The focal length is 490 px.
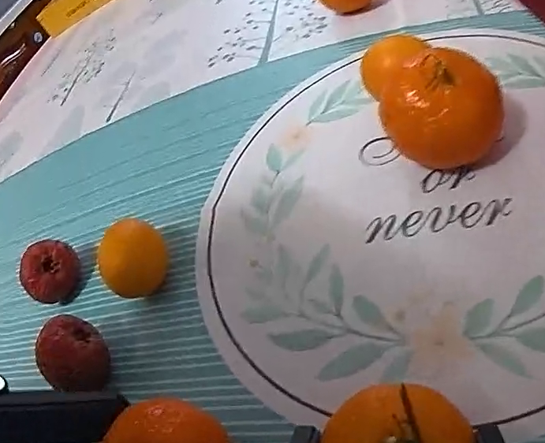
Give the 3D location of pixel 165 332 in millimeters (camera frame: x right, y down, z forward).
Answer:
(-45, 43, 189)

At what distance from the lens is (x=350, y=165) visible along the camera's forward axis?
19.5 cm

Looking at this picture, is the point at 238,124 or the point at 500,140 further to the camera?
the point at 238,124

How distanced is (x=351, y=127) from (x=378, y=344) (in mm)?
104

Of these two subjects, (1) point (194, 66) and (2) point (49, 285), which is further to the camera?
(1) point (194, 66)

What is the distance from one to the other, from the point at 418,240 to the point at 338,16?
18.3 cm

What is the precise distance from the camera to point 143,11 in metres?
0.483

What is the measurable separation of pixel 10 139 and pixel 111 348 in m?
0.362

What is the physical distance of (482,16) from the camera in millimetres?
226

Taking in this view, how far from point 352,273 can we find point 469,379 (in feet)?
0.182

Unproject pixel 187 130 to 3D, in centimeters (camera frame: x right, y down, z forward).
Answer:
(-5.0, -5.2, 27.1)

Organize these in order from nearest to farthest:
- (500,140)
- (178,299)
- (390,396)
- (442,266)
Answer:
1. (390,396)
2. (442,266)
3. (500,140)
4. (178,299)

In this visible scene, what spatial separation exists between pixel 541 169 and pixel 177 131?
0.197m

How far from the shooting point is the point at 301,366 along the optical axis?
0.498ft

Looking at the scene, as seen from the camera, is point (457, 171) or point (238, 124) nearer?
point (457, 171)

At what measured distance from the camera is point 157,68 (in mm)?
351

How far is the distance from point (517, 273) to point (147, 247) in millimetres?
138

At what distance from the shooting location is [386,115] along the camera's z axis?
164 millimetres

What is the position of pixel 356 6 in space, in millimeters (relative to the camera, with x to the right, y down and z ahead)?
(42, -130, 267)

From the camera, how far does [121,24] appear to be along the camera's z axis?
48.8 cm

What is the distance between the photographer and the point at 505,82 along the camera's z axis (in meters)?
0.188

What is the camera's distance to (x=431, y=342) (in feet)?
0.446

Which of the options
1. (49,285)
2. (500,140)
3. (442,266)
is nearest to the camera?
(442,266)
